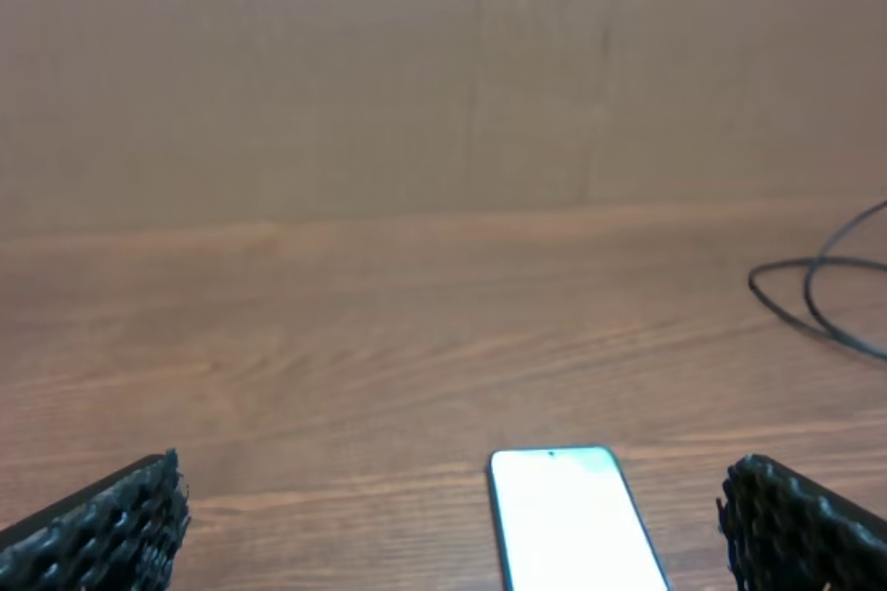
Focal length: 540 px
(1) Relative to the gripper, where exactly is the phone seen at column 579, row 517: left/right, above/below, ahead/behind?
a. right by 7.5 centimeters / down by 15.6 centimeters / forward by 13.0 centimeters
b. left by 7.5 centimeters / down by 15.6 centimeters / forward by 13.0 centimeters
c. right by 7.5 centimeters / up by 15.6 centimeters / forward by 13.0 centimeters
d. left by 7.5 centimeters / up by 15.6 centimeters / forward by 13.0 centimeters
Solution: a. right by 7.5 centimeters / down by 15.6 centimeters / forward by 13.0 centimeters
